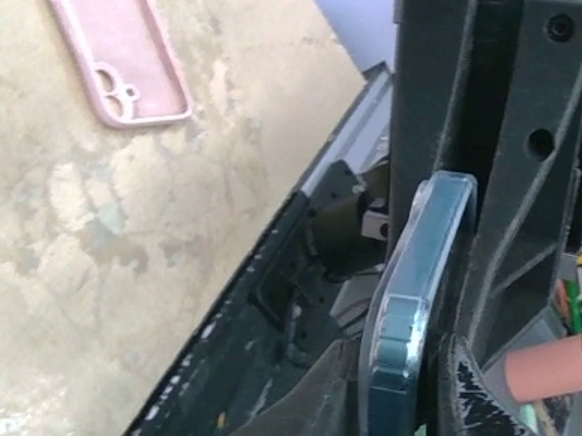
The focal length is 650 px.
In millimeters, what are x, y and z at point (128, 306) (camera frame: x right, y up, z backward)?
(-96, -55, -424)

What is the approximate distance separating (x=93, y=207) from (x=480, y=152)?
296 mm

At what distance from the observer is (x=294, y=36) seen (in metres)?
0.659

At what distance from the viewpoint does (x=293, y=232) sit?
0.546 m

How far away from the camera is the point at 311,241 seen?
549 mm

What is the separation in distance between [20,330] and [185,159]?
174 millimetres

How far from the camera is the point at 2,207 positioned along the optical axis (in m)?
0.389

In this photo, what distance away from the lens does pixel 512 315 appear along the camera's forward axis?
19.1 centimetres

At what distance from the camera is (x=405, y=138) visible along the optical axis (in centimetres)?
18.3

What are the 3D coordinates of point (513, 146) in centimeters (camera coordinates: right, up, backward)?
(6.1, 2.0, -17.1)

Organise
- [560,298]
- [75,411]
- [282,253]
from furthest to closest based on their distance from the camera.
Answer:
1. [560,298]
2. [282,253]
3. [75,411]

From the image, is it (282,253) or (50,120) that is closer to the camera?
(50,120)

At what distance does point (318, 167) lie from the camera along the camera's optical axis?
24.22 inches

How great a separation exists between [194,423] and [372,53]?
0.491 m

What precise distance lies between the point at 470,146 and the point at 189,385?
11.71 inches

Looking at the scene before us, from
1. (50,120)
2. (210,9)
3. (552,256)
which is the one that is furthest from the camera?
(210,9)

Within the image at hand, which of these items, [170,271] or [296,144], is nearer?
[170,271]

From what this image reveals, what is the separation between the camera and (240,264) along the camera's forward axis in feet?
1.659

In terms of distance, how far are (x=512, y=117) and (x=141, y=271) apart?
314 mm

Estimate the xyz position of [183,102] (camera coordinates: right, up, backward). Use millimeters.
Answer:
(-75, 85, -509)

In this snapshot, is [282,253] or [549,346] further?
[549,346]

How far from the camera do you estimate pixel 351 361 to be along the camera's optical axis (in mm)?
123

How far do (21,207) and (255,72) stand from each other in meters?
0.261
